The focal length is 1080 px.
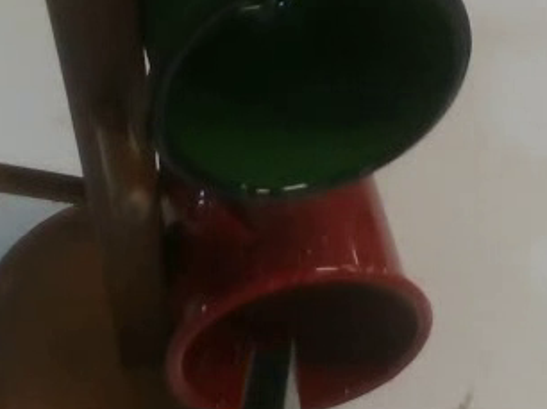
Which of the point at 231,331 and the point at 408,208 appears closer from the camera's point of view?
the point at 231,331

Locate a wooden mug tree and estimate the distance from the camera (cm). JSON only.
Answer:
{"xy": [70, 16], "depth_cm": 27.5}

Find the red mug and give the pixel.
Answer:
[313,286]

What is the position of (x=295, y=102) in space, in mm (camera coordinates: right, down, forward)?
(7, -31, 323)

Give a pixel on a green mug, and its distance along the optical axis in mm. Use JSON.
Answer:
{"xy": [295, 52], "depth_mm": 332}

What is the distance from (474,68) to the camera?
57.0 centimetres

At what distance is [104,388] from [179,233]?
11.4 centimetres

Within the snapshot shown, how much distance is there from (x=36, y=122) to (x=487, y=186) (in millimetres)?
224

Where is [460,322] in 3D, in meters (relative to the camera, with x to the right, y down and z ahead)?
(0.085, 0.054, 0.489)

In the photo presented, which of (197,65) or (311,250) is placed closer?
(197,65)

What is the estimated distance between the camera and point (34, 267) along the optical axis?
48.1 centimetres

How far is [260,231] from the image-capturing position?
1.204 feet

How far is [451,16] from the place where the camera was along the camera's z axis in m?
0.28

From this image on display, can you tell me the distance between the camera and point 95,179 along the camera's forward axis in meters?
0.34

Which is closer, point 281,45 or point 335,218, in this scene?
point 281,45

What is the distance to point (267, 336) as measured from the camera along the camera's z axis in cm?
42.6

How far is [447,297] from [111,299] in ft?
0.55

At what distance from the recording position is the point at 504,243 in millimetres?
512

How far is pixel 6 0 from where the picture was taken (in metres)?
0.58

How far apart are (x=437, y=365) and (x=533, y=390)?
0.04 metres
